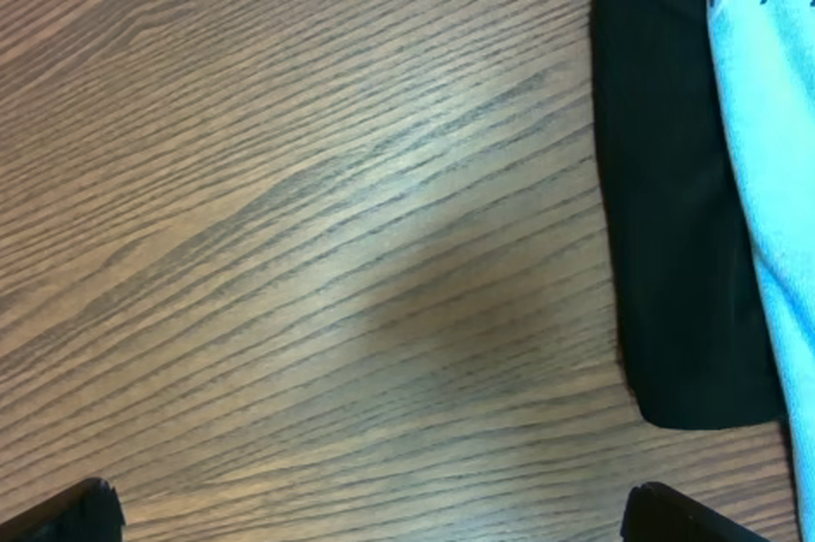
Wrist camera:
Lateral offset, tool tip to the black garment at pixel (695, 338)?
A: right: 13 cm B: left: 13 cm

A

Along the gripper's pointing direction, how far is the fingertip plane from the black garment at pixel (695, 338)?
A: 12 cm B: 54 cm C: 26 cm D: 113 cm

A

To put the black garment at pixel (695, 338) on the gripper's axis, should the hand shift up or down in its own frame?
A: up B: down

B

